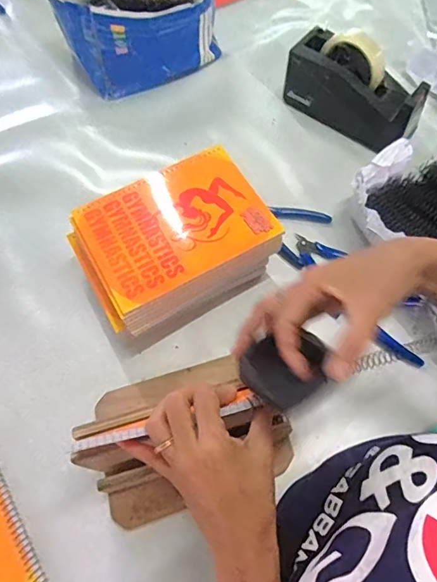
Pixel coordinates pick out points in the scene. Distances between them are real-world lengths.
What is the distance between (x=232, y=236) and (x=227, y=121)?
26.7 centimetres

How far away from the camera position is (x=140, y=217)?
0.500 metres

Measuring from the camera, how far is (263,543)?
0.320 meters

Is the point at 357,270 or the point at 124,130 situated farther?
the point at 124,130

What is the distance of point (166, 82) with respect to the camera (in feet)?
2.280

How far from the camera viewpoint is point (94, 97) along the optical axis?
2.275 ft

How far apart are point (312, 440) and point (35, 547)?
0.297m

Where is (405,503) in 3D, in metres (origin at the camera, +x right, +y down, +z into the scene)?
(0.123, 0.140, 0.291)

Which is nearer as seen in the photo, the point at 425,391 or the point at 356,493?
the point at 356,493

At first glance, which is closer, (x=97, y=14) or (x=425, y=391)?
(x=425, y=391)

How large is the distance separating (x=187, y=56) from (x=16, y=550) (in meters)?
0.656

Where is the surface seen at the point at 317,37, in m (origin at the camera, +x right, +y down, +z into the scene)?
(0.142, -0.363, 0.629)

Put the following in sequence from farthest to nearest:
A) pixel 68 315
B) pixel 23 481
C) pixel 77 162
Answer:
pixel 77 162 → pixel 68 315 → pixel 23 481

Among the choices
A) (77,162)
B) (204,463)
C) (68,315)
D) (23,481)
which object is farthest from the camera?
(77,162)

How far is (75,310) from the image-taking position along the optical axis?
551 mm

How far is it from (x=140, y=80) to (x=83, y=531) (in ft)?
1.968

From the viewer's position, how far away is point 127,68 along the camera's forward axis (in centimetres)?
64.5

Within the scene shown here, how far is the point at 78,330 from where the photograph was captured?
1.774ft

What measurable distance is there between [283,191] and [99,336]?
1.038ft

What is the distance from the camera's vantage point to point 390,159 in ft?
1.799

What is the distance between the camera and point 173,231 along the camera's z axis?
1.618ft

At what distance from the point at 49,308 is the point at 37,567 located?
0.893 ft

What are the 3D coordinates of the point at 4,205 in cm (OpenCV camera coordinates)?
(-28.4, -11.4, 60.0)
